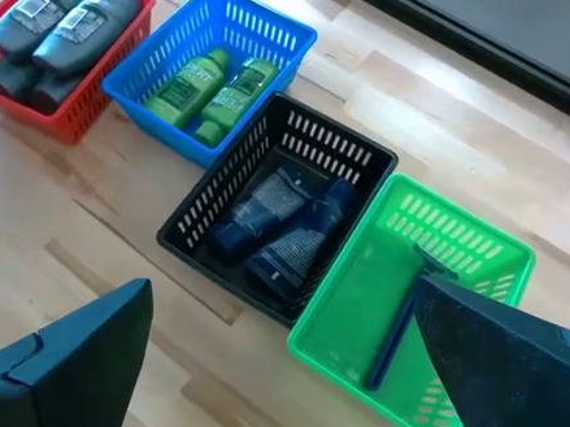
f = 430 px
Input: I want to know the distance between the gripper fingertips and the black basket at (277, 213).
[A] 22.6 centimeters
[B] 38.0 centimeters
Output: [A]
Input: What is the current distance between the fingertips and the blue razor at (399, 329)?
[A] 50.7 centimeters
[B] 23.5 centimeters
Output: [B]
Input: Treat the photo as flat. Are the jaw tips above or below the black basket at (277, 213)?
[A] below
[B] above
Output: [A]
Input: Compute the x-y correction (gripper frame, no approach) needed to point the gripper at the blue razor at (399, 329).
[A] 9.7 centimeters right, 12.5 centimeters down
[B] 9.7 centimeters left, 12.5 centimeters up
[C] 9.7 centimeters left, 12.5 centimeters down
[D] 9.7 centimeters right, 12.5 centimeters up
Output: [A]
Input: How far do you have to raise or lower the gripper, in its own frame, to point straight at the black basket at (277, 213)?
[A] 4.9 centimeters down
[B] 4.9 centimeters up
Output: [A]
